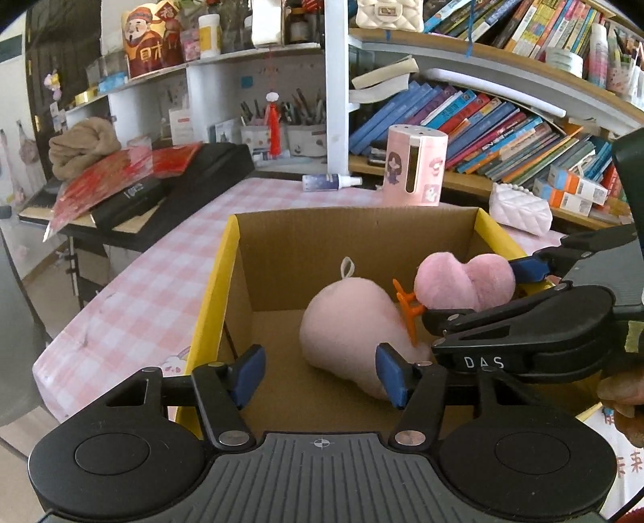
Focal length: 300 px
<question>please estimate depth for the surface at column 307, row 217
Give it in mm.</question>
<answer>Roughly 254 millimetres from the viewpoint.</answer>
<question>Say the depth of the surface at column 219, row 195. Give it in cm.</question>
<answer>57.4 centimetres from the camera.</answer>
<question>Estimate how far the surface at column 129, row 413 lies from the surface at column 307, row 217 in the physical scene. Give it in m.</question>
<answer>Best guess: 0.216 metres.</answer>
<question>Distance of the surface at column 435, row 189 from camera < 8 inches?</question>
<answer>No</answer>
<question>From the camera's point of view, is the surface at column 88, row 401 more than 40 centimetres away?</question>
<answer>No</answer>
